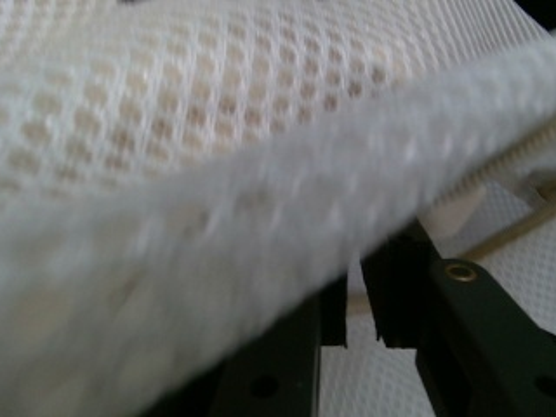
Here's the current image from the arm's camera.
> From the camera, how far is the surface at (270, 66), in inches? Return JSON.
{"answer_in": 4.7}
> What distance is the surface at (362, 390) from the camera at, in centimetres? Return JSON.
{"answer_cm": 14.1}
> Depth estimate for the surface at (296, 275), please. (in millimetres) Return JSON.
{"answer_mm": 76}
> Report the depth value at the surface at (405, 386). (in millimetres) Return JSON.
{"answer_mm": 146}
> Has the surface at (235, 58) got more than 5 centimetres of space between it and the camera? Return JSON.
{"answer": true}
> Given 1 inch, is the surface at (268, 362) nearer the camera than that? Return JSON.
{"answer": false}
